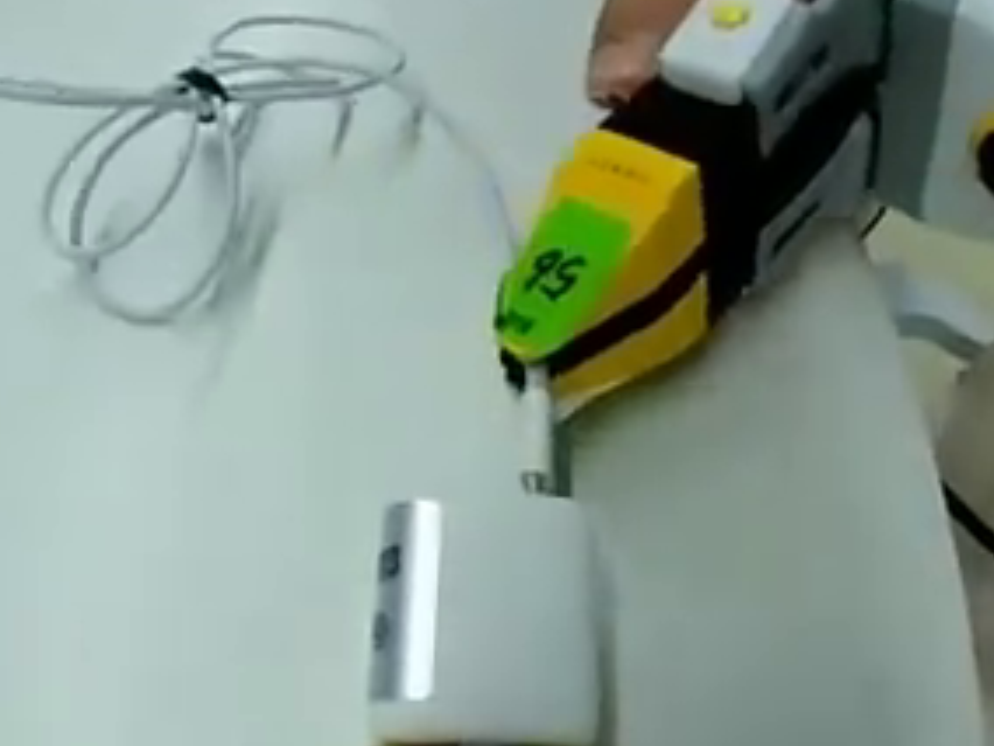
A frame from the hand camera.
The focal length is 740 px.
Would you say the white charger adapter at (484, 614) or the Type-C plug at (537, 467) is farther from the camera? Looking at the white charger adapter at (484, 614) and the Type-C plug at (537, 467), the one further back is the Type-C plug.
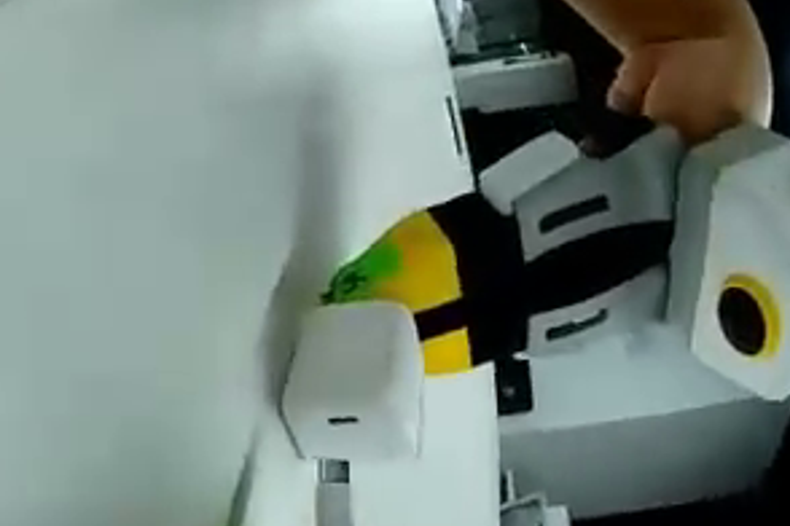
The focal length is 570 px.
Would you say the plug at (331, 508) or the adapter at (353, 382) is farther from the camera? Looking at the plug at (331, 508) and the adapter at (353, 382), the one further back is the adapter.
